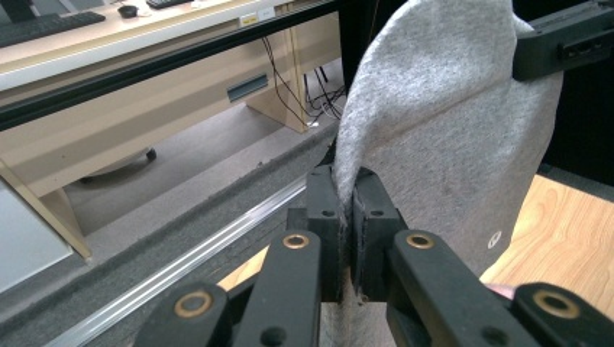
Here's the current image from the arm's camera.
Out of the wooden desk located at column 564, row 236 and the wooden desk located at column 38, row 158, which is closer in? The wooden desk located at column 564, row 236
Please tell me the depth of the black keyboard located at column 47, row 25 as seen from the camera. 108.1 cm
